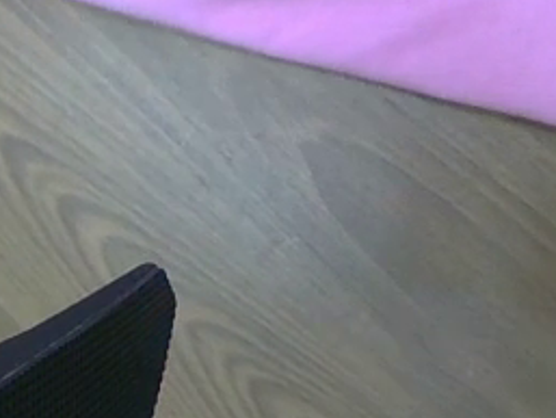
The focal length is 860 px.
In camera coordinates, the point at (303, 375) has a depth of 0.26 metres.
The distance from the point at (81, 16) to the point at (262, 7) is 0.06 metres.
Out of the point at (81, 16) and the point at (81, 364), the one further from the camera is the point at (81, 16).
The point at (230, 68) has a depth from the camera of 0.26 metres.
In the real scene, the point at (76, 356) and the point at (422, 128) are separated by 0.15 metres, point to point.
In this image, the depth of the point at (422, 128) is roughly 0.24 metres.
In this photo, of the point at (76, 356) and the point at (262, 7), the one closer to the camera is the point at (76, 356).
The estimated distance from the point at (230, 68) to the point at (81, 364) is 0.16 metres.
